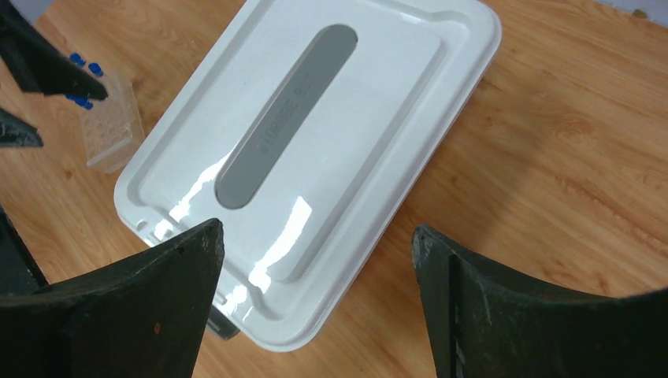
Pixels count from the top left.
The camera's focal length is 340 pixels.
Please report how much more distance separates the camera from pixel (122,72) than from pixel (253,38). I need it in millimeters.
258 millimetres
Could you estimate how far pixel (30,35) is from the camera, in millimeters?
260 millimetres
delta depth pixel (572,17) vs pixel (142,163), in millimeters?
99 millimetres
Which one's further back, pixel (128,315) or pixel (281,305)?
pixel (281,305)
Compute the norm of the vector from pixel (30,35) to pixel (281,305). I need it in millimeters.
283 millimetres
